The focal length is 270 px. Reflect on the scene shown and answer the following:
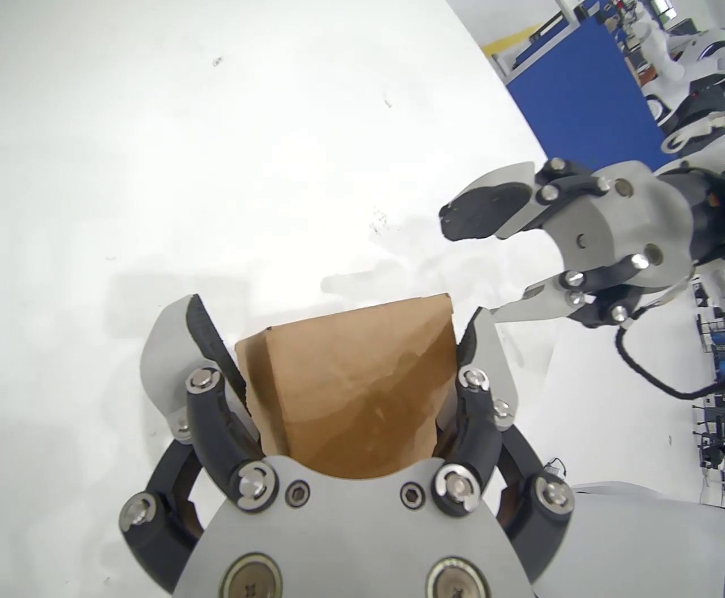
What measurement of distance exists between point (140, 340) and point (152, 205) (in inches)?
3.04

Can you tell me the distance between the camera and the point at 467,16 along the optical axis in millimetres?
1966

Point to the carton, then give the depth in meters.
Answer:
(345, 384), 0.098 meters

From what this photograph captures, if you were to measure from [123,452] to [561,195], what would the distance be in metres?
0.255

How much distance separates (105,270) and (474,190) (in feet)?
0.635

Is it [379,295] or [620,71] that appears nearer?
[379,295]

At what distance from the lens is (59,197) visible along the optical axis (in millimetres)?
128

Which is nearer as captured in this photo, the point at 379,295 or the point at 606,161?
the point at 379,295

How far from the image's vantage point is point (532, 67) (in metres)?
0.756

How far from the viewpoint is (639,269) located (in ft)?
0.404

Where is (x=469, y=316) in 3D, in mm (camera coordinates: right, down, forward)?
(118, 11, 273)

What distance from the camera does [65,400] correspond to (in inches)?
4.66

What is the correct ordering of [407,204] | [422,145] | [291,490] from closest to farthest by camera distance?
[291,490], [407,204], [422,145]

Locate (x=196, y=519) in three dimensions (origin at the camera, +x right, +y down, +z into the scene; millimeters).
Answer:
(-46, 62, 75)

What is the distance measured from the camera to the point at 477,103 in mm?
356

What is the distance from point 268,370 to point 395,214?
0.643 ft

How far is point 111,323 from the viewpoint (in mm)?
133

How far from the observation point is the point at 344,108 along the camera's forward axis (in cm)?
23.7
